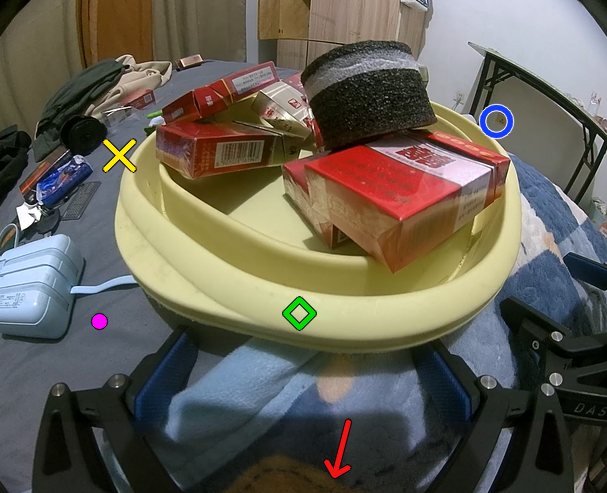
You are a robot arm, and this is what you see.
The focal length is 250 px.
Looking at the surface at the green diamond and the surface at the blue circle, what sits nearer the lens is the surface at the green diamond.
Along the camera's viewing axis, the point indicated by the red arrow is 2.6 inches out.
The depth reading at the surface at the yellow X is 7.5 inches.
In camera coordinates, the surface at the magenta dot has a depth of 3.8 inches.
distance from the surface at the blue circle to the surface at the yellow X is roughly 87.2 inches
